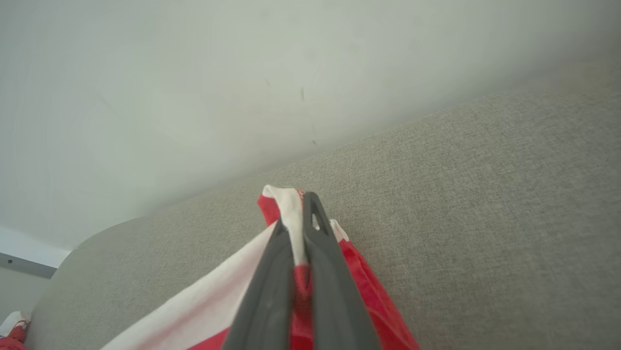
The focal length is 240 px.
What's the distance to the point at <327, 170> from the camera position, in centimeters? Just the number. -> 21.7
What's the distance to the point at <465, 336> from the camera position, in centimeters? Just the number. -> 10.2
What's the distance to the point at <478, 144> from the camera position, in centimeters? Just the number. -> 15.5
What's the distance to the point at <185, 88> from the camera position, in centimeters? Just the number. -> 30.4
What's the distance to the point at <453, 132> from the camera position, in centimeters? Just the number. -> 17.1
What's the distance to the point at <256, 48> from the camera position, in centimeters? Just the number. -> 26.3
